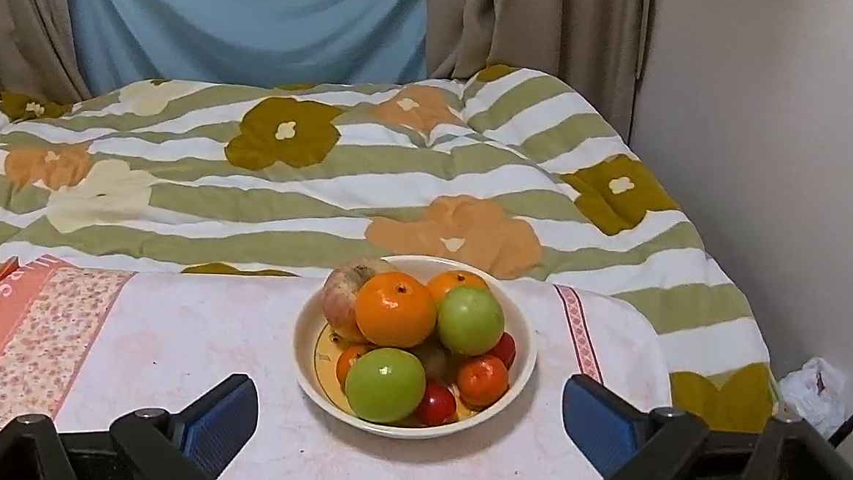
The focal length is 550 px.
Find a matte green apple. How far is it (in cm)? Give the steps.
Position in the image: (388, 378)
Edge pixels: (345, 385), (425, 385)
Apparent size = 425 - 345 = 80 px
True size ~ 5.6 cm
Depth = focal length * true size / apparent size = 550 * 5.6 / 80 = 38.5 cm
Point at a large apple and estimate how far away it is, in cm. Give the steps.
Position in the image: (347, 280)
Edge pixels: (336, 333), (367, 258)
Apparent size = sqrt((367 - 336)**2 + (333 - 258)**2) = 81 px
True size ~ 6.6 cm
Depth = focal length * true size / apparent size = 550 * 6.6 / 81 = 44.8 cm
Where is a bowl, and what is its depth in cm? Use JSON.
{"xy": [310, 332], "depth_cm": 45.5}
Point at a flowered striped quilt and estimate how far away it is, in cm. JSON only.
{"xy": [501, 174], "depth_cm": 99.4}
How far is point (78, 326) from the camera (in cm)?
47.3
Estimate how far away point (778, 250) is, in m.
0.898
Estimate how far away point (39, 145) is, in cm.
109.4
